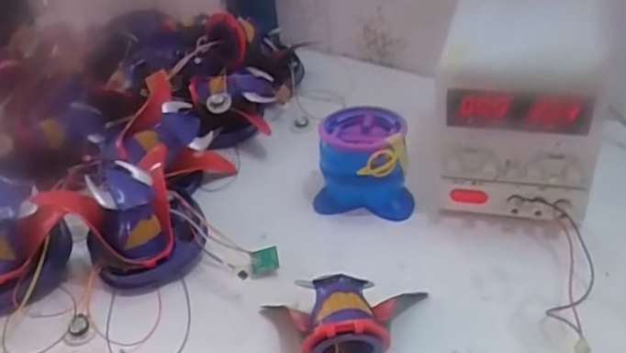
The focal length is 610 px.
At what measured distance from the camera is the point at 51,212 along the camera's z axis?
21.53 inches

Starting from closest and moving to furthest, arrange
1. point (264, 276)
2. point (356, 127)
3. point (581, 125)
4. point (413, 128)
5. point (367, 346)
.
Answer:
point (367, 346)
point (581, 125)
point (264, 276)
point (356, 127)
point (413, 128)

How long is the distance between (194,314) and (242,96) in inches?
10.34

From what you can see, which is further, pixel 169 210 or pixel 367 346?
pixel 169 210

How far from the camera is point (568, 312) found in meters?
0.445

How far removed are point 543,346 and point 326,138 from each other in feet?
0.859

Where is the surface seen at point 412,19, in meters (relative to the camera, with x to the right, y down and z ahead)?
(0.131, -0.205, 0.800)

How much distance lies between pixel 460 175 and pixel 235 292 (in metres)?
0.216

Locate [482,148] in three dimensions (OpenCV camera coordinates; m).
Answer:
(0.141, -0.023, 0.508)

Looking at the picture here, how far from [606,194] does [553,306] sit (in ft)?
0.451

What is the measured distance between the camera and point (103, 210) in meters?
0.496

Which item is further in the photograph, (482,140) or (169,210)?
(169,210)

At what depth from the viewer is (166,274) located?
0.525 m

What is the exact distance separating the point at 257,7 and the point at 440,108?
447mm

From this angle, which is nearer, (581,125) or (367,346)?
(367,346)

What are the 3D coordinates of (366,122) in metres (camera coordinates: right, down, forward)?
(0.051, -0.051, 0.576)

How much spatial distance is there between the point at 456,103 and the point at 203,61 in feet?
1.014

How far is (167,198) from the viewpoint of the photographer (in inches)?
22.63

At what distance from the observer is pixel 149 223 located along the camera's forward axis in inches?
20.65

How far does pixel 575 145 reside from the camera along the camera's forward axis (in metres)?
0.481

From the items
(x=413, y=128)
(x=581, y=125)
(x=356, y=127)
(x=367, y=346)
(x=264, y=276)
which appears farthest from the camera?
(x=413, y=128)

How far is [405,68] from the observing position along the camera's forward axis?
84.3cm

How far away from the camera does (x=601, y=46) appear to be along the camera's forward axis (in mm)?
636
